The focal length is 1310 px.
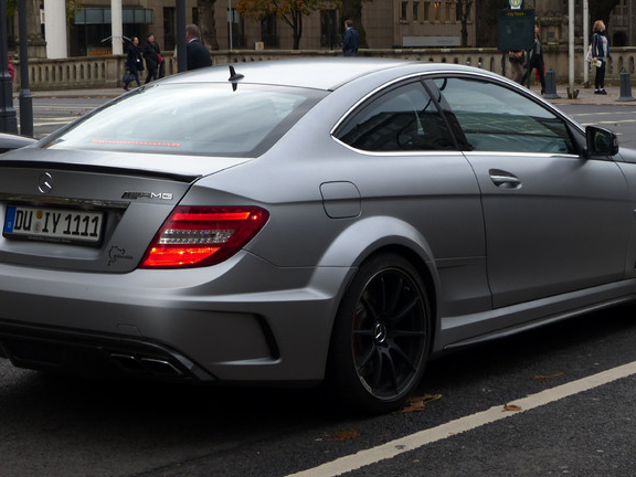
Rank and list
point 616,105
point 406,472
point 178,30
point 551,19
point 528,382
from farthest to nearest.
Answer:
point 551,19 > point 616,105 > point 178,30 > point 528,382 > point 406,472

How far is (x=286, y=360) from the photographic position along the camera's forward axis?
4820 mm

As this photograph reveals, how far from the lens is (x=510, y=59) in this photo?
3370 cm

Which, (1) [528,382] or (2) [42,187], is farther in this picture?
(1) [528,382]

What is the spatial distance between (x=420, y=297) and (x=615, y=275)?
5.71 ft

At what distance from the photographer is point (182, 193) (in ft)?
15.3

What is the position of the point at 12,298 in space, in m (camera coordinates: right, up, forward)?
(-1.13, -0.22, 4.85)

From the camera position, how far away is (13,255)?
497 centimetres

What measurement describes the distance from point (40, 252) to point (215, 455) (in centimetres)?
101

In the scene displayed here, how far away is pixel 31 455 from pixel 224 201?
3.85 feet

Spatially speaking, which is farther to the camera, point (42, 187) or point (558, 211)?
point (558, 211)

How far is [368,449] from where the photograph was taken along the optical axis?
4786 millimetres

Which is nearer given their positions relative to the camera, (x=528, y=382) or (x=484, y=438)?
(x=484, y=438)

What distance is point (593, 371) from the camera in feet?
20.0

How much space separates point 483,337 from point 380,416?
2.47 ft

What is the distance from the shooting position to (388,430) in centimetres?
507

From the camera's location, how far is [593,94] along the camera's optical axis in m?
37.2

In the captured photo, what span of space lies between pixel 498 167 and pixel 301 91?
3.31 feet

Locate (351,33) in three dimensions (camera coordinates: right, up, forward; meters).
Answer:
(0.98, 5.93, 37.91)

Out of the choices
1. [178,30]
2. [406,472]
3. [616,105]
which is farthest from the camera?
[616,105]

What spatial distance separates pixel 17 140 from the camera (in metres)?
11.2

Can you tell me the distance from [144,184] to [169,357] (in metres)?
0.63

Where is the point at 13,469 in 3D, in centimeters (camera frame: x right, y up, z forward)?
(-107, -81, 459)
